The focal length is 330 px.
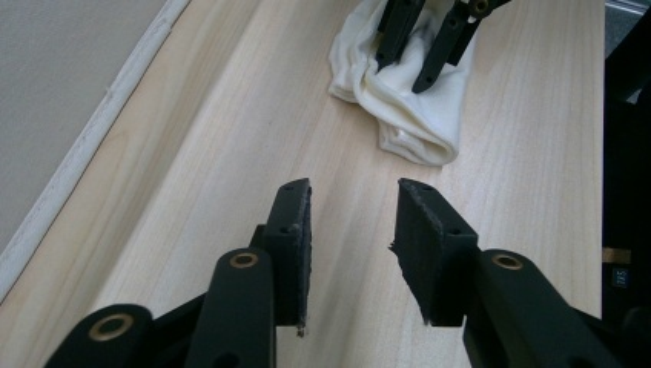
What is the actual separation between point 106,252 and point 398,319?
0.428 feet

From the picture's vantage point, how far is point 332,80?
0.181 meters

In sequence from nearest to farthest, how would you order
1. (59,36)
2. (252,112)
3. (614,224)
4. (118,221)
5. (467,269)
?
1. (467,269)
2. (59,36)
3. (118,221)
4. (252,112)
5. (614,224)

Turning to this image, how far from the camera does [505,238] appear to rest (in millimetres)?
156

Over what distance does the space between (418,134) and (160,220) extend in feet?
0.411

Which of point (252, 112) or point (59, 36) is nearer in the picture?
point (59, 36)

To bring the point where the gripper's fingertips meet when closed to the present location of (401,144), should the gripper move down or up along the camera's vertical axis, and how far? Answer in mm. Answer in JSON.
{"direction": "up", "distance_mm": 27}

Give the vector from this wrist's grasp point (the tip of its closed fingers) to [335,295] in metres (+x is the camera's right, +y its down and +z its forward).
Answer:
(-0.005, 0.041, 0.031)

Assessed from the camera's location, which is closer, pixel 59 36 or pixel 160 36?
pixel 59 36

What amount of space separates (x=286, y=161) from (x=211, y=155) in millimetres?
37

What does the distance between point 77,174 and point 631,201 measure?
368mm

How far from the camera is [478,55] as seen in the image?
192 millimetres

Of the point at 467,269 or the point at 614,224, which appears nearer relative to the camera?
the point at 467,269

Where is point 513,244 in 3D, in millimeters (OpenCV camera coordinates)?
(88, 28, 155)

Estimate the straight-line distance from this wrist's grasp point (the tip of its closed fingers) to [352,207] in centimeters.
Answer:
4.4

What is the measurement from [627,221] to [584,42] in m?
0.148

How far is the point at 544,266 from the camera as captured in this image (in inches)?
6.00

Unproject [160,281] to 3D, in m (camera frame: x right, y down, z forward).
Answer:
(-0.071, 0.042, 0.143)

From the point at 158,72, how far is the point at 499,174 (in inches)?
7.29

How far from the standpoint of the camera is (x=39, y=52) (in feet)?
0.403

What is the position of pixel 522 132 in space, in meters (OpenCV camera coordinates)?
(0.105, -0.027, 0.176)

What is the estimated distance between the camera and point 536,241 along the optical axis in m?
0.156

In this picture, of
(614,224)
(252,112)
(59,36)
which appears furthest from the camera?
(614,224)

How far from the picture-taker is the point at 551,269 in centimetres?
15.2

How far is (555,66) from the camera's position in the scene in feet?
0.630

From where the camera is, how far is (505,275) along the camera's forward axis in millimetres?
65

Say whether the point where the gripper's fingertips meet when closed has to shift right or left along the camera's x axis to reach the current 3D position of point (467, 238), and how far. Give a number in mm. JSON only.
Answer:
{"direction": "right", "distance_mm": 21}
